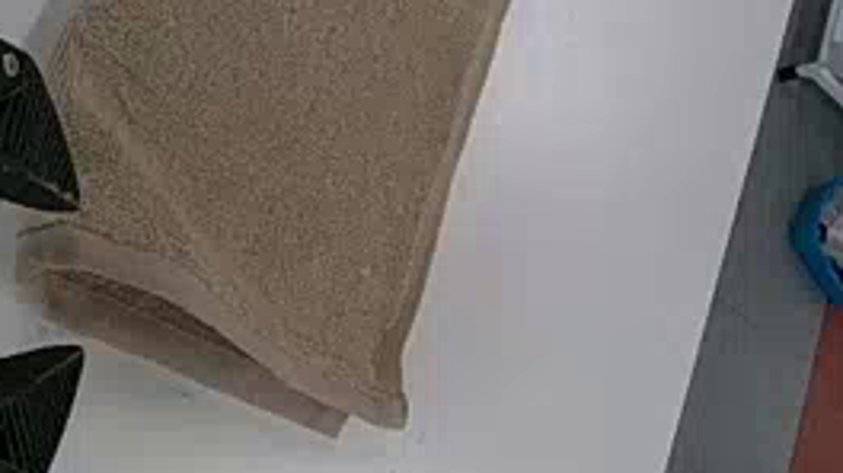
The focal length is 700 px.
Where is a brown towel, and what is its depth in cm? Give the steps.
Position in the image: (269, 62)
Opposite edges: (48, 65), (450, 169)
Apparent size = sqrt((450 - 48)^2 + (169 - 65)^2) = 415 px
Physical size: about 17.1 cm
Distance from the camera = focal length * physical size / apparent size = 700 * 17.1 / 415 = 28.8 cm
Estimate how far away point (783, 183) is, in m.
1.783
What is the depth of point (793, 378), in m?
1.786
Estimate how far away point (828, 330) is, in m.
1.867
